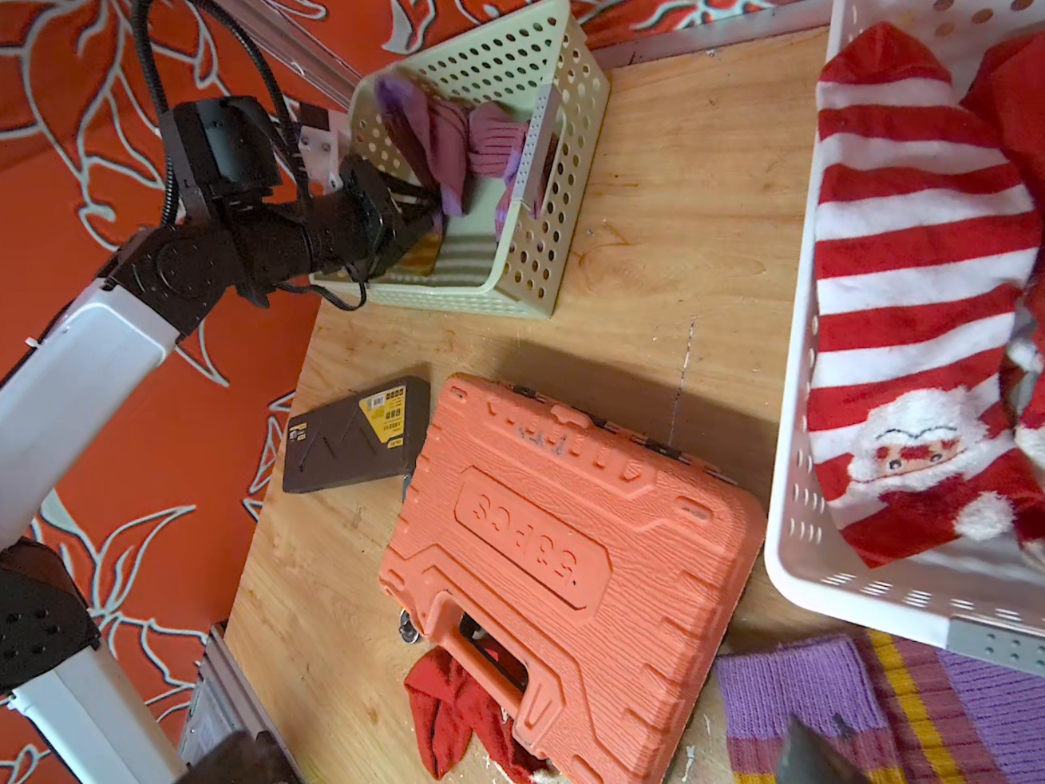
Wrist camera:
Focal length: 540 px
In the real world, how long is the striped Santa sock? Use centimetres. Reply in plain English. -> About 21.4 cm, I think.
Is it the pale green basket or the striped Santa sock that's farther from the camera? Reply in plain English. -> It's the pale green basket.
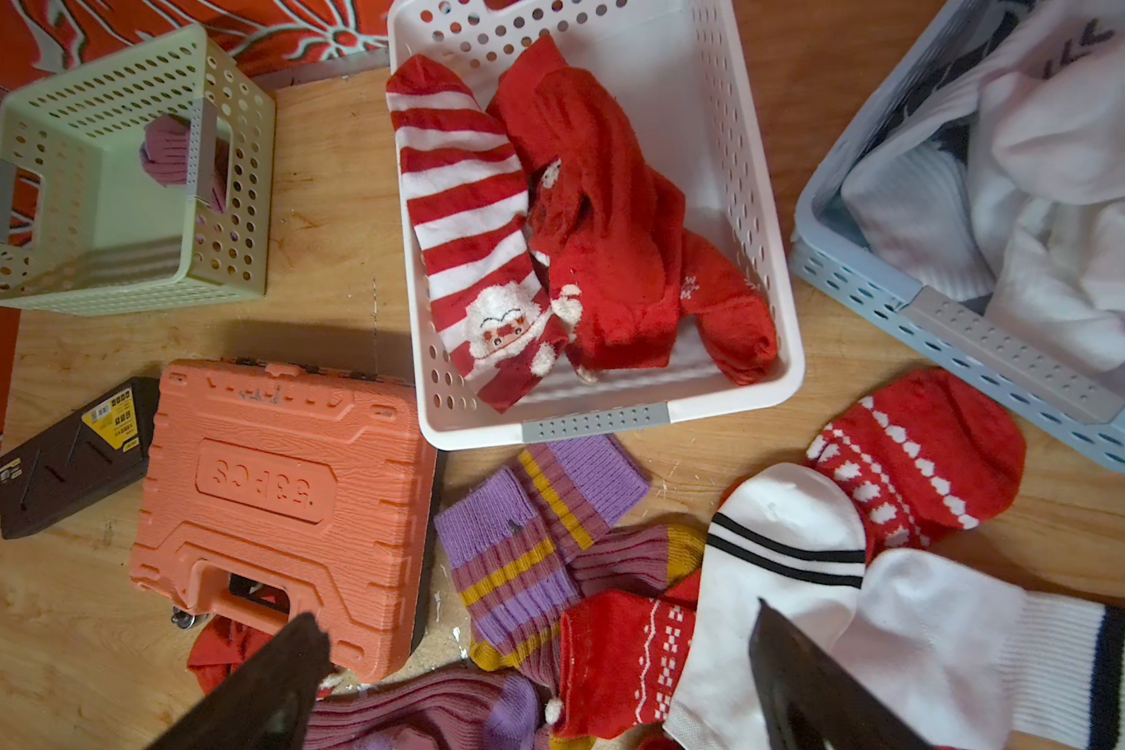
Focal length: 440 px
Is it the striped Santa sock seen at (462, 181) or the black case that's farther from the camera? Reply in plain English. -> It's the black case.
